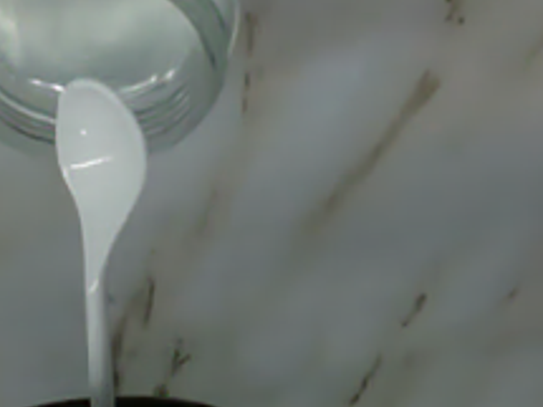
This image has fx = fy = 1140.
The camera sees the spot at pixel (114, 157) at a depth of 20.4 centimetres.
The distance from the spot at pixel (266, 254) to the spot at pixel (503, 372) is 12.7 centimetres.
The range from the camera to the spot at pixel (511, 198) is 41.6 centimetres.
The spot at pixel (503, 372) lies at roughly 49.7 centimetres from the camera.
